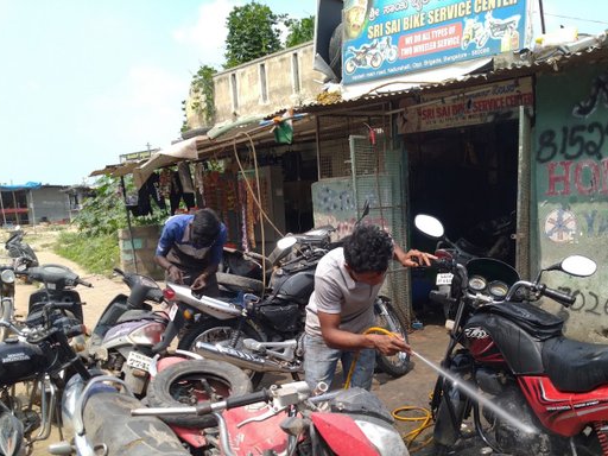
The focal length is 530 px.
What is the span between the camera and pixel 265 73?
48.5ft

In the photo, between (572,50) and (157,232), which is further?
(157,232)

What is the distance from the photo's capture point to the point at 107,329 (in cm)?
558

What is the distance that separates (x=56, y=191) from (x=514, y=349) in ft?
139

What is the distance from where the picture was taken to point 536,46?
516 centimetres

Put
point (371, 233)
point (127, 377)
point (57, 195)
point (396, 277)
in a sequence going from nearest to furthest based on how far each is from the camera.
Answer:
point (371, 233), point (127, 377), point (396, 277), point (57, 195)

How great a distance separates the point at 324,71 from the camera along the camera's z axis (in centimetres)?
955

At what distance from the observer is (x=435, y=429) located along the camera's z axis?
3406 mm

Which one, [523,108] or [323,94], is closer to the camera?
[523,108]

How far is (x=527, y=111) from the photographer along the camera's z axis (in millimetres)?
5451

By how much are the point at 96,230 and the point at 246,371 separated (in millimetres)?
15456

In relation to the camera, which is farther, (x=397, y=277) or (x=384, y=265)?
(x=397, y=277)

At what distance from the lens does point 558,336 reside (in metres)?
2.88

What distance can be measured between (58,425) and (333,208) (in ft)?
14.2

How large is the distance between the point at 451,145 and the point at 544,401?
250 inches

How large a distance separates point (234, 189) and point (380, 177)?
4598 mm

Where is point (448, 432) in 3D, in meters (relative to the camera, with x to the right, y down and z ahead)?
(0.91, 1.29, 3.34)

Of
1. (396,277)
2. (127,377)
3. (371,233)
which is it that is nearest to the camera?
(371,233)

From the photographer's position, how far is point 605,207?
5092mm

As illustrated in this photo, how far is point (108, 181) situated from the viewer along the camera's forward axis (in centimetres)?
1866

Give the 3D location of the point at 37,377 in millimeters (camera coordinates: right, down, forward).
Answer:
(-1823, 1019, 3653)

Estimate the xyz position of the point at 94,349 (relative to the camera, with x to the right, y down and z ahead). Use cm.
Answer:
(-190, 110, 483)

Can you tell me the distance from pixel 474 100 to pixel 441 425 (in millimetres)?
4021
